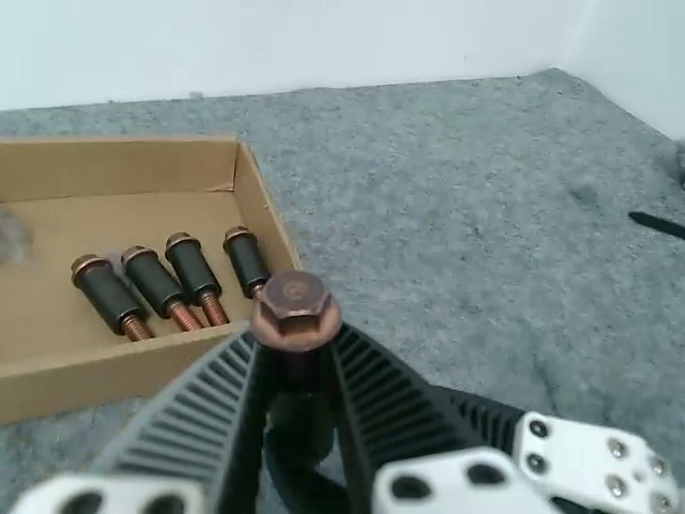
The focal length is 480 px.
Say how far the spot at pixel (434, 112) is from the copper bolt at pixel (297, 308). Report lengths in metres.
0.461 m

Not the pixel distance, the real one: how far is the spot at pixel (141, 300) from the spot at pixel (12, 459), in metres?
0.103 m

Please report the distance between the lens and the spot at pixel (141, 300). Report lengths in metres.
0.292 m

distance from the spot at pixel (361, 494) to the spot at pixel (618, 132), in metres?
0.615 m

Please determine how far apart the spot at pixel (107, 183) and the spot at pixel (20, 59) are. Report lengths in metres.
0.148 m

